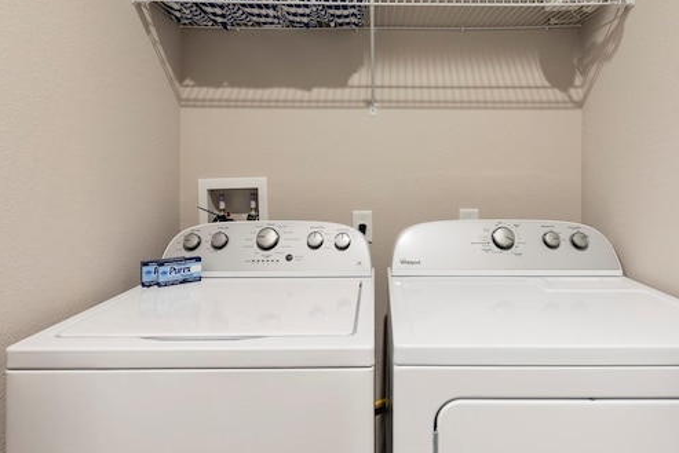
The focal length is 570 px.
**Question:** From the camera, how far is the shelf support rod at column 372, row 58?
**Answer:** 6.2 feet

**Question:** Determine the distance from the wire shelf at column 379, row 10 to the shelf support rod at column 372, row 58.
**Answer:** 0.6 feet

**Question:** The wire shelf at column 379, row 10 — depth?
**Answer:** 6.3 feet

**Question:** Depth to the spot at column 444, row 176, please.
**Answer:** 6.7 feet

